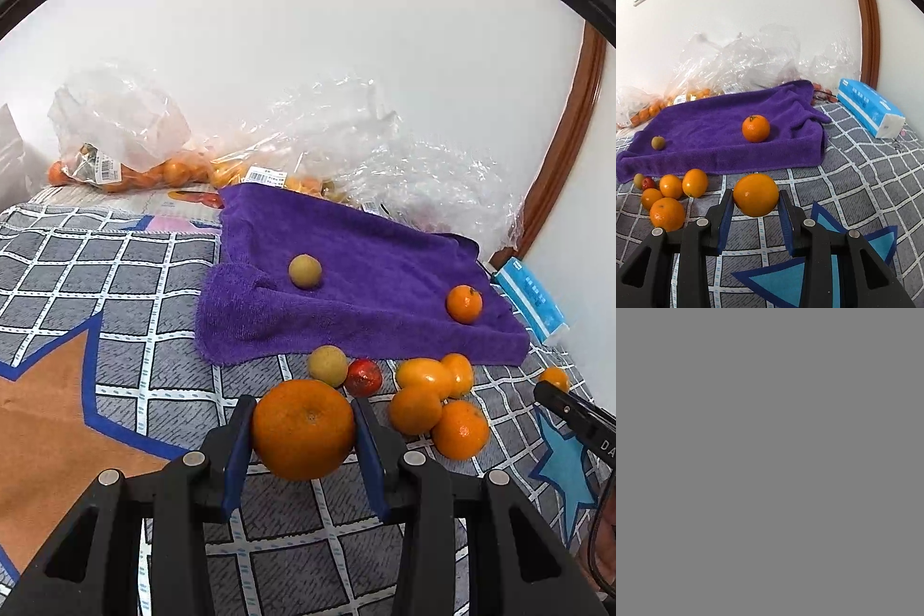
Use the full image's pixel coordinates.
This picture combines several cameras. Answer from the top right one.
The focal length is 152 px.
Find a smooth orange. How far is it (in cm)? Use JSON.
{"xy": [756, 194], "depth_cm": 10.3}
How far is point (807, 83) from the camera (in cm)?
32.0
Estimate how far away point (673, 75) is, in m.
0.368
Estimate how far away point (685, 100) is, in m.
0.380
